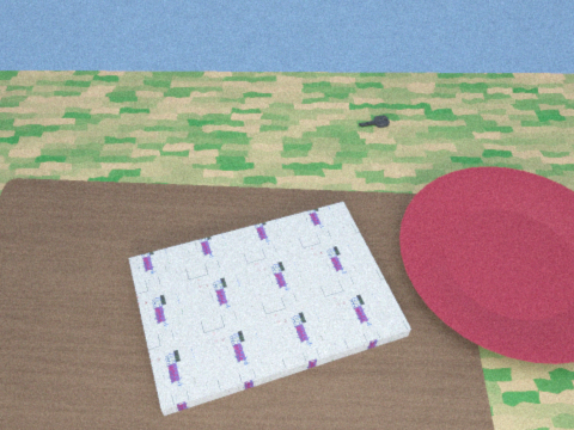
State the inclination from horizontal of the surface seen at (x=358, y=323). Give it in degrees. 0
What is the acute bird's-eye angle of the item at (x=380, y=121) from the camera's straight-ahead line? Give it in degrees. 75
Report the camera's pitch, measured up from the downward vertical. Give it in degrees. 38
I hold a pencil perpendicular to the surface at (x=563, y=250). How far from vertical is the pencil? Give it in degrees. 1
